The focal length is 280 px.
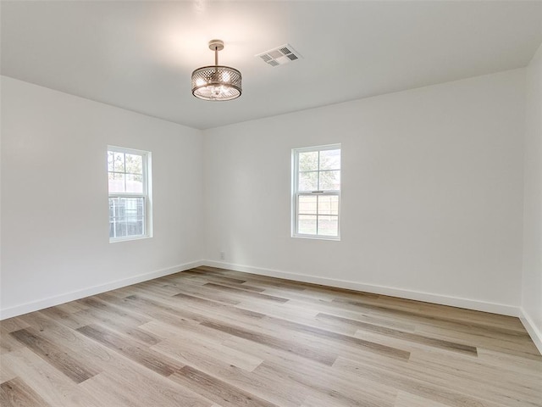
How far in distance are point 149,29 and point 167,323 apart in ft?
8.83

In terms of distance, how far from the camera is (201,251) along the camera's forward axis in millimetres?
5512

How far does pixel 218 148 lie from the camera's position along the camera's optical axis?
5.28m

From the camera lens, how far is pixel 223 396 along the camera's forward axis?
6.02 ft

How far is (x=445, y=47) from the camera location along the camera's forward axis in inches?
99.3

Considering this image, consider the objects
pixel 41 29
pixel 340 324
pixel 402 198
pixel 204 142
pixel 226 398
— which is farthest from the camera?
pixel 204 142

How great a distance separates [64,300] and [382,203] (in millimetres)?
4182

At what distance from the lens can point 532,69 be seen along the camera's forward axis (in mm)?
2734

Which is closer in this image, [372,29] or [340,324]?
[372,29]

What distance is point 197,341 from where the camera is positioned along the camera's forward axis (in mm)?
2547

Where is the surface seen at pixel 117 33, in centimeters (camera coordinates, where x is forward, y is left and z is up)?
(230, 125, 138)

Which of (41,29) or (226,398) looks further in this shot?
(41,29)

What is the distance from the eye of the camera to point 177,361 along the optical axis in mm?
2229

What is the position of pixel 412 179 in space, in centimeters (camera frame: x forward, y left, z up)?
(353, -176, 30)

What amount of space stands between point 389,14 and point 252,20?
1.00m

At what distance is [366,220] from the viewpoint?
385cm

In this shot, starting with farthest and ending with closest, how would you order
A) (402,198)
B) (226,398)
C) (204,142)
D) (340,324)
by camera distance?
(204,142)
(402,198)
(340,324)
(226,398)

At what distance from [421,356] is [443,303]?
1.35 m

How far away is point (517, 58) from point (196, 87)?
305 cm

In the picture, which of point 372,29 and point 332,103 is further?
point 332,103

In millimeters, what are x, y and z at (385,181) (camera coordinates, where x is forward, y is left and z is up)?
(3705, -1496, 281)

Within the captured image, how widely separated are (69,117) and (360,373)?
13.8 ft

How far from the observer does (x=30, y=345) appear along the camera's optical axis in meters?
2.47
